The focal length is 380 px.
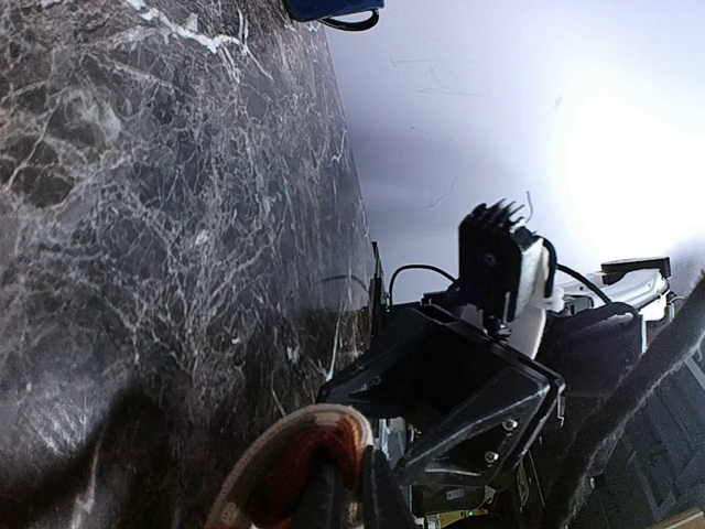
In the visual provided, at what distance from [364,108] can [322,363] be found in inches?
19.64

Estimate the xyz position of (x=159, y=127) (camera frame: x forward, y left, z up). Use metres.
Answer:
(0.103, 0.057, 0.043)

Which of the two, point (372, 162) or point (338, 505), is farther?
point (372, 162)

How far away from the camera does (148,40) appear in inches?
3.79

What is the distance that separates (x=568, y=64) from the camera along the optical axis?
54.6cm

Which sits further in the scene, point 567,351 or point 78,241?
point 567,351

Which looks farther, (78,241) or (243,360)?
(243,360)

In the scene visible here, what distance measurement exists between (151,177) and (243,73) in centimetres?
10.9

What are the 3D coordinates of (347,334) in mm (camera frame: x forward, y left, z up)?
(338, -4, -61)

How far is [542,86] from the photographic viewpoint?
1.880 feet

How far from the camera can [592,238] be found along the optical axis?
702mm

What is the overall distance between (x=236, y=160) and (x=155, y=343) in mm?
96

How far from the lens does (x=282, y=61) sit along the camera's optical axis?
0.831 ft

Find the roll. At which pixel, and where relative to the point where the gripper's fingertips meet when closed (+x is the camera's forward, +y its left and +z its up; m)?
(275, 463), offset (-0.005, 0.020, 0.004)

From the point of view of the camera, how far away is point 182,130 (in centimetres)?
11.6

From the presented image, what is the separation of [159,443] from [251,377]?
0.203ft

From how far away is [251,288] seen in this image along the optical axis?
0.159 m

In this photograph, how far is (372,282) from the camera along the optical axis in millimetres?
581
